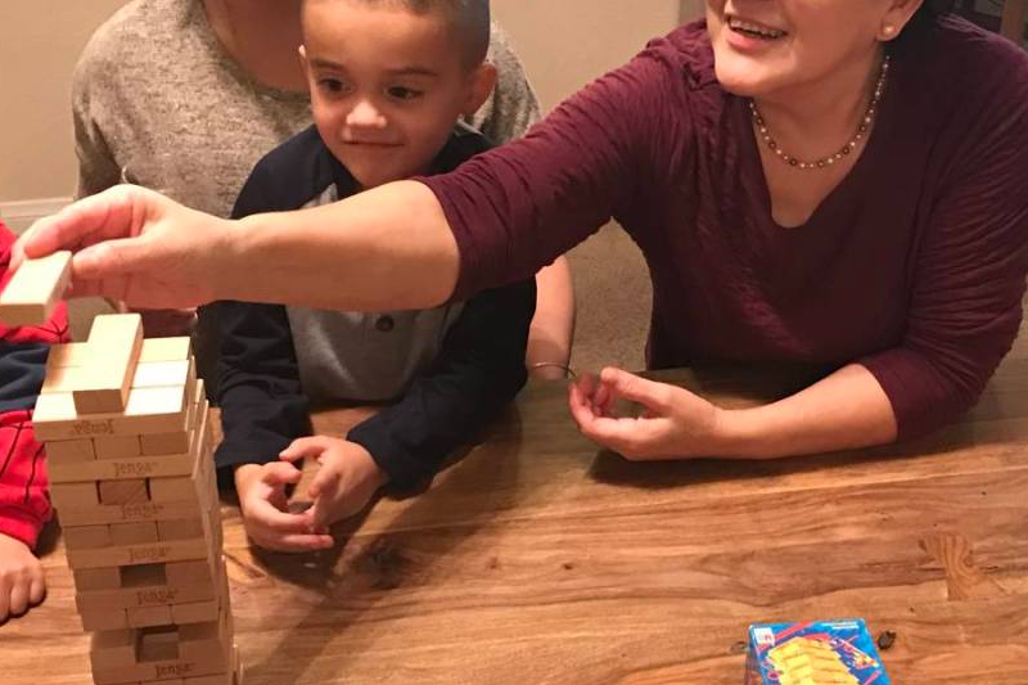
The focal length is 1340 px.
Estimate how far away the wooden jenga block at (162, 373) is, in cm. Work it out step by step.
Opposite edges: (135, 373), (191, 371)
Actual span ≈ 3.2 cm
Span in pixels = √((191 - 135)² + (373 - 371)²) = 56 px
Depth = focal length × actual span / span in pixels = 1340 × 3.2 / 56 = 76.6 cm
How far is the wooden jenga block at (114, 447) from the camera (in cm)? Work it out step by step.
Opposite edges: (93, 447), (141, 446)
Actual span ≈ 2.6 cm
Span in pixels = √((141 - 93)² + (447 - 446)²) = 48 px
Depth = focal length × actual span / span in pixels = 1340 × 2.6 / 48 = 72.6 cm
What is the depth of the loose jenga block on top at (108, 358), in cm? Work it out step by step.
Opposite edges: (121, 314), (94, 414)
Actual span ≈ 5.7 cm
Span in pixels = √((121 - 94)² + (414 - 314)²) = 104 px
Depth = focal length × actual span / span in pixels = 1340 × 5.7 / 104 = 73.4 cm
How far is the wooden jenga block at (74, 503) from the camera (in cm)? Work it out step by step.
Opposite edges: (52, 503), (101, 503)
Actual span ≈ 2.7 cm
Span in pixels = 101 - 52 = 49 px
Depth = focal length × actual span / span in pixels = 1340 × 2.7 / 49 = 73.8 cm
